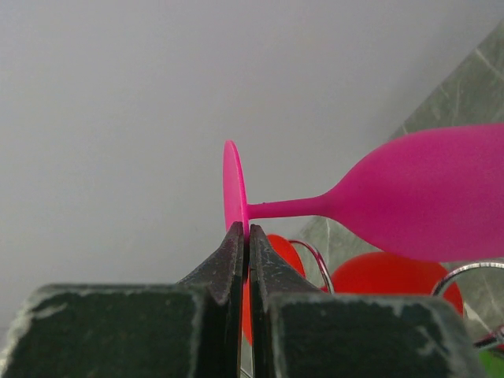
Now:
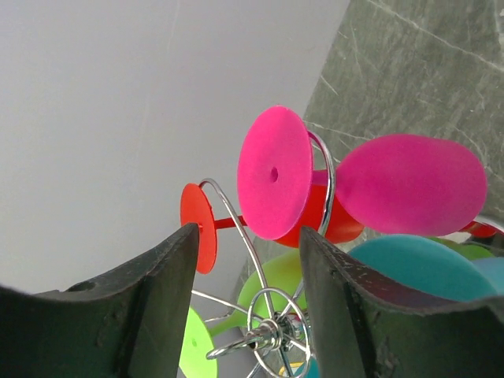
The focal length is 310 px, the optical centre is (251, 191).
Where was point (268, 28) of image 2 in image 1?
[373, 60]
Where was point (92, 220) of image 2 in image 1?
[115, 199]
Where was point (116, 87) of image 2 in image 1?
[195, 69]
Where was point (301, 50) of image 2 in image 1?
[395, 93]
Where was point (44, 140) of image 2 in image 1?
[98, 101]
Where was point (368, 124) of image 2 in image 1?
hidden
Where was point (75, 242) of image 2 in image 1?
[89, 215]
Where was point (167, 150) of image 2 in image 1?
[220, 151]
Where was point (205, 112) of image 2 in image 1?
[274, 125]
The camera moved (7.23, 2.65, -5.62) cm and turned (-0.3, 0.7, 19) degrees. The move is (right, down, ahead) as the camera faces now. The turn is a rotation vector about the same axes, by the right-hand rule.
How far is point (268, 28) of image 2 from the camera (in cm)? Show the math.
Match in image 1: (373, 60)
Lens distortion: small
With the camera's turn undone = (373, 60) rotated by (0.3, -0.7, -19) degrees = (320, 27)
Disparity in x = 320 - 268 = 52 px
Pixels from centre = 320 - 251 = 69 px
Depth = (focal length · move right - pixels from centre · move ahead) / disparity = (310 · 7.23 - 69 · (-5.62)) / 52 = (2241.3 - (-387.78)) / 52 = 2629.08 / 52 = 50.6 cm
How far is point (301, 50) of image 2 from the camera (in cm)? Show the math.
Match in image 1: (395, 93)
Lens distortion: small
With the camera's turn undone = (395, 93) rotated by (0.3, -0.7, -19) degrees = (351, 51)
Disparity in x = 351 - 301 = 50 px
Pixels from centre = 351 - 251 = 100 px
Depth = (focal length · move right - pixels from centre · move ahead) / disparity = (310 · 7.23 - 100 · (-5.62)) / 50 = (2241.3 - (-562)) / 50 = 2803.3 / 50 = 56.1 cm
